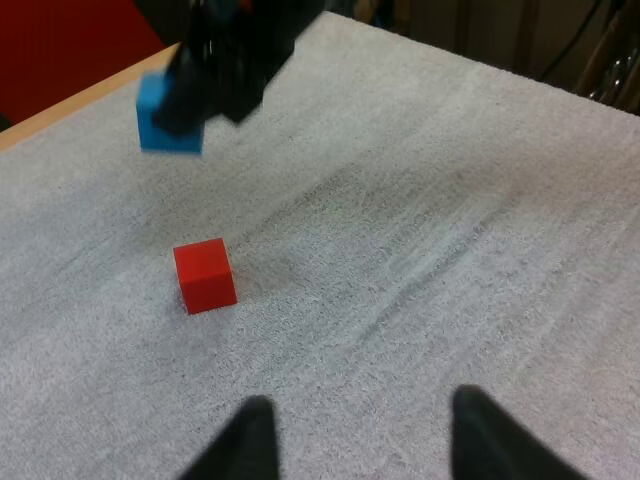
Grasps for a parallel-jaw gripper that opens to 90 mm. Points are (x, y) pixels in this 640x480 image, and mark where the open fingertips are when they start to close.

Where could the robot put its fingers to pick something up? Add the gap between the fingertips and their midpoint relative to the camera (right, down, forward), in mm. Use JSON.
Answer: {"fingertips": [[170, 294], [246, 275]], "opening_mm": 61, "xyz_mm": [-99, 27, 490]}

